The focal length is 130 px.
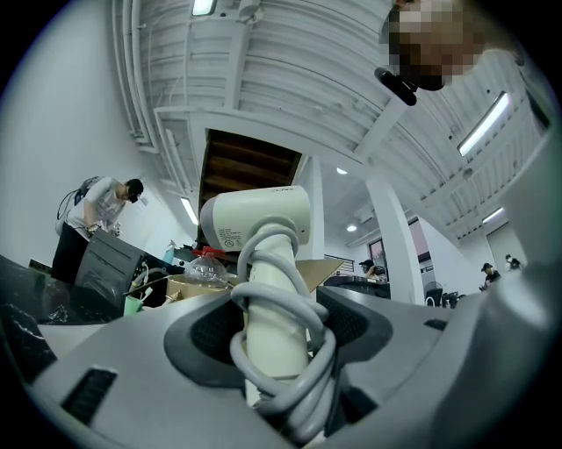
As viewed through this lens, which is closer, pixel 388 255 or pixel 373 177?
pixel 388 255

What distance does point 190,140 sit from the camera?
144.2 cm

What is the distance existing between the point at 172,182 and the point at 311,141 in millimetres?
2601

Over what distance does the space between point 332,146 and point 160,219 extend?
352.8 centimetres

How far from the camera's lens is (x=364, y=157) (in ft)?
4.69

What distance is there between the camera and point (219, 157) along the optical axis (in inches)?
66.17

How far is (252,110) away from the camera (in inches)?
51.45

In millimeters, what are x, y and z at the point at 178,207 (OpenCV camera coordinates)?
(-2547, -430, 2875)

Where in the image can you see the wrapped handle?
(277,332)

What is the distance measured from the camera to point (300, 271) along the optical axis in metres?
0.78

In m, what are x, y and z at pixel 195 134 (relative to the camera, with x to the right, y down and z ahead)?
(-1.096, -1.175, 1.363)

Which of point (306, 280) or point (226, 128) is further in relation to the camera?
point (226, 128)

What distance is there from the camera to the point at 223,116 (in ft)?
3.83

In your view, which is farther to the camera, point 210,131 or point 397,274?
point 210,131

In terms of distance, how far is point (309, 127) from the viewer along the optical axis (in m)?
1.41

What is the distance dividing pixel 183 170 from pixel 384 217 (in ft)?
9.74

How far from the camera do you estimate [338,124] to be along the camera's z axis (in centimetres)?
130.4

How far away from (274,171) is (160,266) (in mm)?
1705
